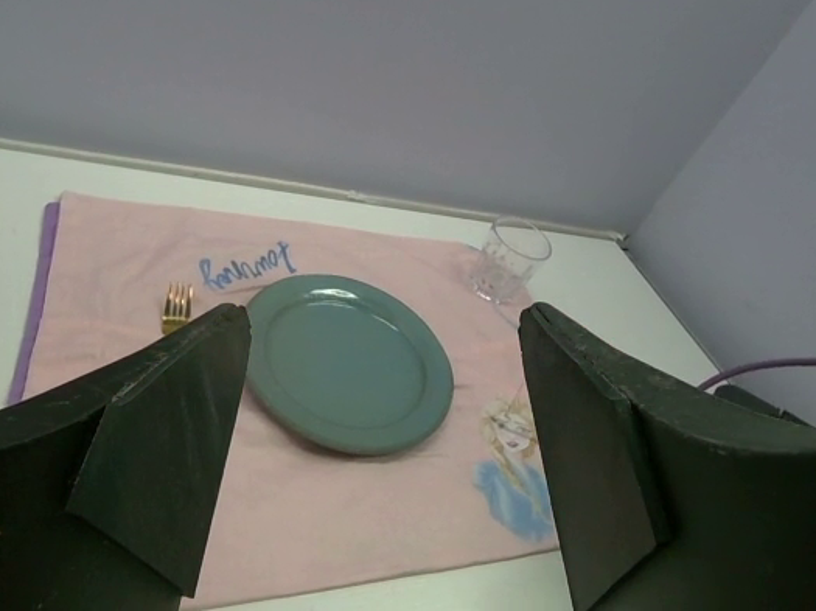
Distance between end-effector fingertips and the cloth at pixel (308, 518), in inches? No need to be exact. About 15 inches.
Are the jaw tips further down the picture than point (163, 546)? No.
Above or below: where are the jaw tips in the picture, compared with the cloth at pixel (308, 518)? Above.
